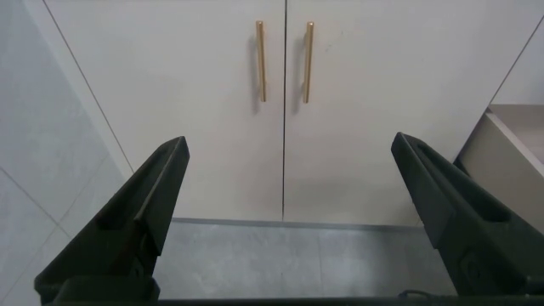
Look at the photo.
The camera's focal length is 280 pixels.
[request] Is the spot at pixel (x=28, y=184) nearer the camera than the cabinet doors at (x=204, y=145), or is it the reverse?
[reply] The spot at pixel (x=28, y=184) is nearer.
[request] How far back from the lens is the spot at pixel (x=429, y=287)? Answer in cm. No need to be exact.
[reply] Estimated at 78 centimeters.
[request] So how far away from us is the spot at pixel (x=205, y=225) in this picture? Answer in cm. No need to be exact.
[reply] Looks like 94 centimeters.
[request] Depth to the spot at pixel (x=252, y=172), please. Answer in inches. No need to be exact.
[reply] The spot at pixel (x=252, y=172) sits about 27 inches away.
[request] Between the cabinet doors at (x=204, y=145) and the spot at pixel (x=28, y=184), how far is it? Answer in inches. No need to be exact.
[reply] Estimated: 13 inches.
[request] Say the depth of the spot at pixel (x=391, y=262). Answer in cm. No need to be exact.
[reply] Roughly 84 centimeters.
